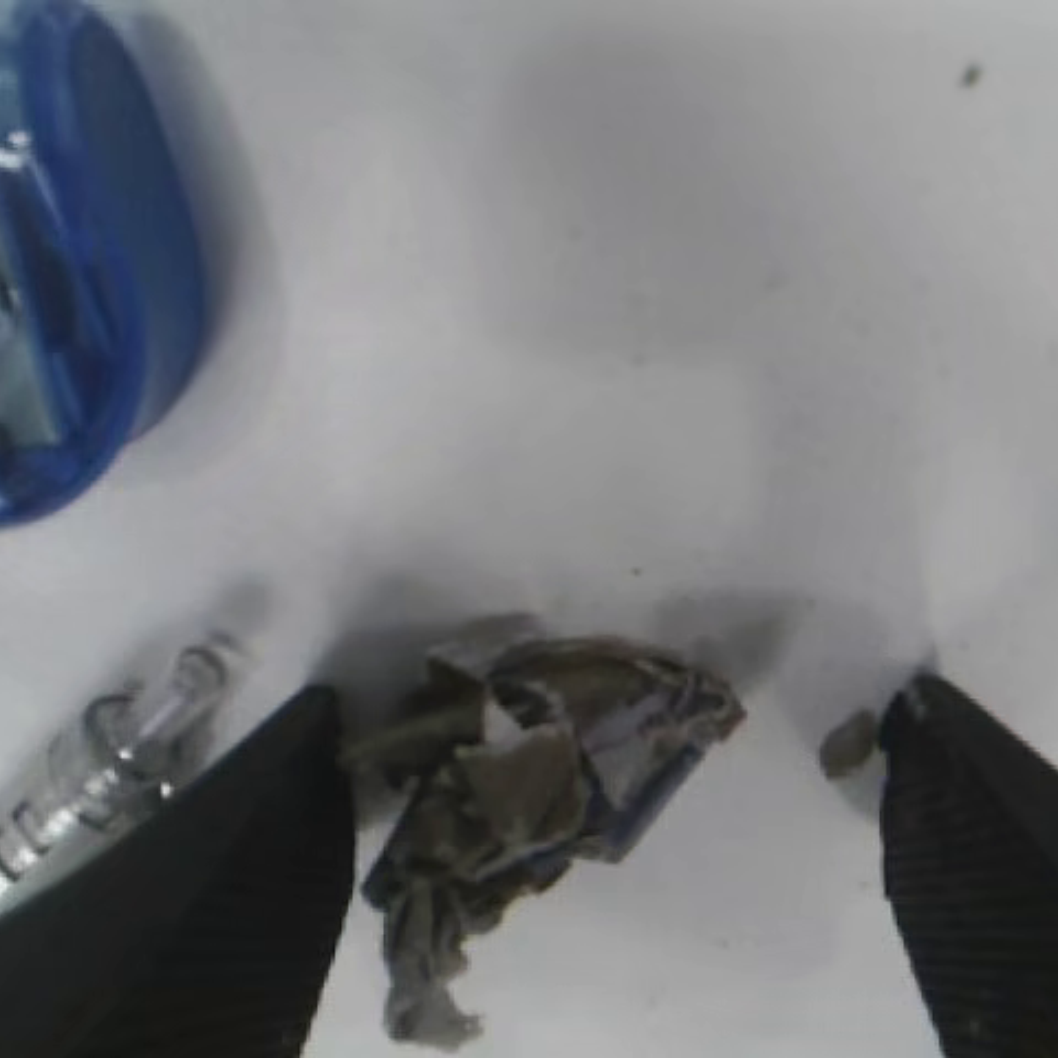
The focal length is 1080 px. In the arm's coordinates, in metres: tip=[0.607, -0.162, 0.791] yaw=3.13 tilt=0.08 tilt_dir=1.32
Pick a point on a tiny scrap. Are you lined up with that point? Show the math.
Tiny scrap: at (845, 743)
Where the gripper would land: (611, 714)
Error right in the image ≈ 0.026 m
Error up in the image ≈ -0.003 m
Image right, in the arm's axes = (cos(yaw), sin(yaw)) = (cos(3.13), sin(3.13)) = (-1.000, 0.012)
Image up, in the arm's axes = (-sin(yaw), cos(yaw)) = (-0.012, -1.000)
Move = error right * image right + error up * image up = 0.026 * (-1.000, 0.012) + (-0.003) * (-0.012, -1.000) = (-0.026, 0.003) m
Target = tip + move = (0.607, -0.162) + (-0.026, 0.003) = (0.581, -0.159) m
Distance to move = sqrt((-0.026)^2 + 0.003^2) = 0.026 m
Lined up (within 0.02 m)? 0.026 >= 0.02, so no
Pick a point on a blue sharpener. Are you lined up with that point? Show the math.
Blue sharpener: at (23, 265)
Where the gripper would land: (611, 714)
Error right in the image ≈ -0.043 m
Error up in the image ≈ 0.056 m
Image right, in the arm's axes = (cos(yaw), sin(yaw)) = (cos(3.13), sin(3.13)) = (-1.000, 0.012)
Image up, in the arm's axes = (-sin(yaw), cos(yaw)) = (-0.012, -1.000)
Move = error right * image right + error up * image up = -0.043 * (-1.000, 0.012) + 0.056 * (-0.012, -1.000) = (0.042, -0.057) m
Target = tip + move = (0.607, -0.162) + (0.042, -0.057) = (0.649, -0.219) m
Distance to move = sqrt(0.042^2 + (-0.057)^2) = 0.071 m
Lined up (within 0.02 m)? 0.071 >= 0.02, so no
